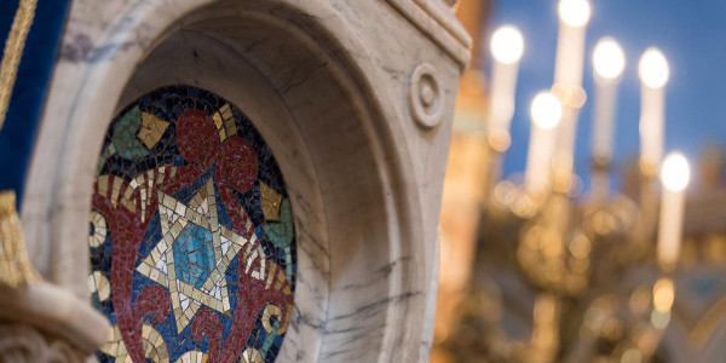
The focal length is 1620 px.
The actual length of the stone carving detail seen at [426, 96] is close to 0.07 metres.
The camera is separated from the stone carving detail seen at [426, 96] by 1.79 metres.
